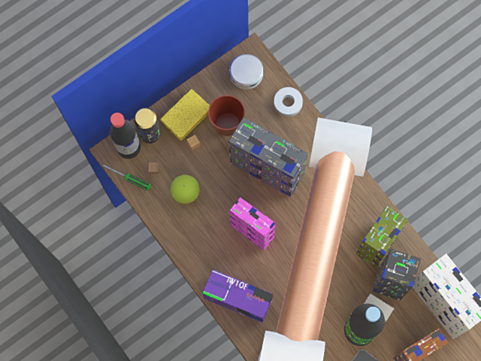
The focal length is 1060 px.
How far away from the viewer does the bottle seen at (364, 324) sit in metres? Approx. 2.32 m.
Which lies at the greater depth: the spot at (253, 313) or the spot at (332, 153)? The spot at (253, 313).
camera to the box seen at (422, 347) distance pls
Give it in metres. Approx. 2.35 m.
How far off is the screwdriver seen at (132, 179) from whoever took this picture in metres? Approx. 2.62 m.
Taking depth into account, what's the distance between the bottle seen at (364, 324) and the spot at (256, 167) in metres? Approx. 0.47 m.
In this picture, how far from the camera is the spot at (232, 289) in metres? Approx. 2.48 m.
Could you estimate how far the spot at (252, 71) is from the camera in metres? Approx. 2.67 m.
